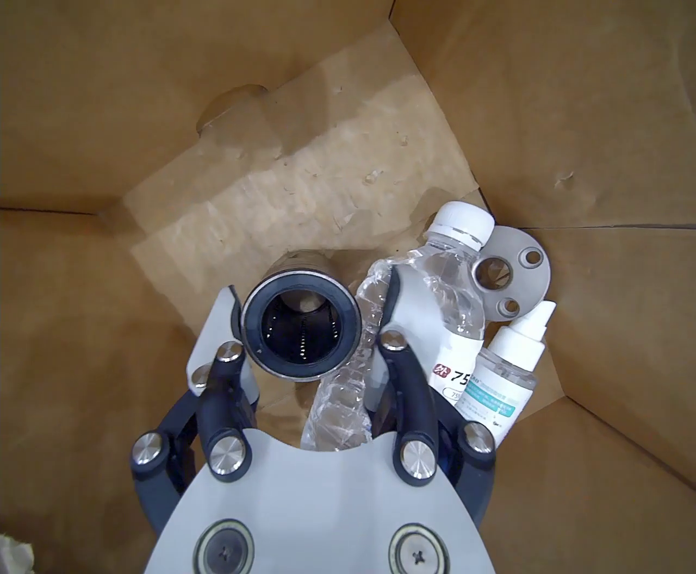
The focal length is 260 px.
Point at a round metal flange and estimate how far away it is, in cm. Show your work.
Pixel: (516, 272)
Endpoints: (494, 226), (526, 314)
Span in the image = √((526 − 494)² + (314 − 226)²) = 94 px
True span ≈ 5.3 cm
Depth = focal length × true span ÷ span in the image = 260 × 5.3 ÷ 94 = 14.7 cm
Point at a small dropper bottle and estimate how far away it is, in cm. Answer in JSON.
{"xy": [508, 375], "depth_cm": 15.1}
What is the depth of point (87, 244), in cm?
14.9
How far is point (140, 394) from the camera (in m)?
0.134
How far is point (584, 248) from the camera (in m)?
0.118
